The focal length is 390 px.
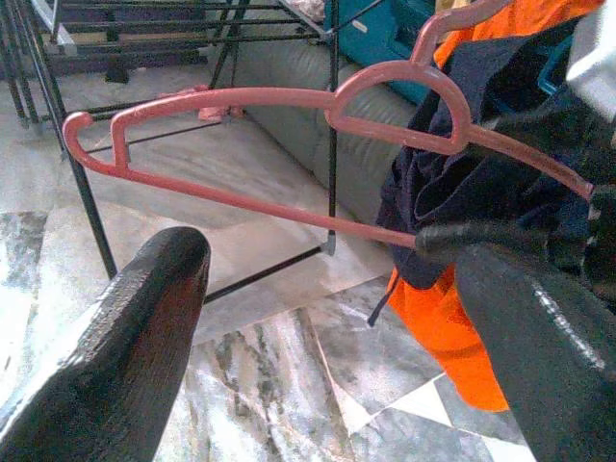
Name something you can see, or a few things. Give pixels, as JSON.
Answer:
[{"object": "hanger", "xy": [240, 96]}]

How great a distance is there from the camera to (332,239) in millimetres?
1053

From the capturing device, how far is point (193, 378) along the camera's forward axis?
2.546 feet

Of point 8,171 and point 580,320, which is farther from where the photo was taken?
point 8,171

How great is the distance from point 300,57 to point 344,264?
0.55m

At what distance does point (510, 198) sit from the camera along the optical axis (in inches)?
15.97

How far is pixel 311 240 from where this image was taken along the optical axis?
1084 mm

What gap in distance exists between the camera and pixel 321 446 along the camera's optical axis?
29.27 inches

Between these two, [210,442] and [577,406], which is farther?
[210,442]

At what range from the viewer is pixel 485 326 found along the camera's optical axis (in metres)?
0.09

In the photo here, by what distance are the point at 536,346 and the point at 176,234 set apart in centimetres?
7.8

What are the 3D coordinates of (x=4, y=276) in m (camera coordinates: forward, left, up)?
(0.834, 0.657, -0.098)

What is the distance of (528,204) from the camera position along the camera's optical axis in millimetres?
388

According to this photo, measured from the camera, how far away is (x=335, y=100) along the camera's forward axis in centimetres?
20.2

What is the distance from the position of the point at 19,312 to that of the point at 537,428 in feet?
3.17

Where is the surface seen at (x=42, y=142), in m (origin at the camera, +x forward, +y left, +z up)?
(1.109, 0.765, 0.249)

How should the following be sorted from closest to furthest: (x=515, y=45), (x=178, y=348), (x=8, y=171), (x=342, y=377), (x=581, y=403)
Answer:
(x=581, y=403) < (x=178, y=348) < (x=515, y=45) < (x=342, y=377) < (x=8, y=171)

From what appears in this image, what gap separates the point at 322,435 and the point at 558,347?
0.79 metres
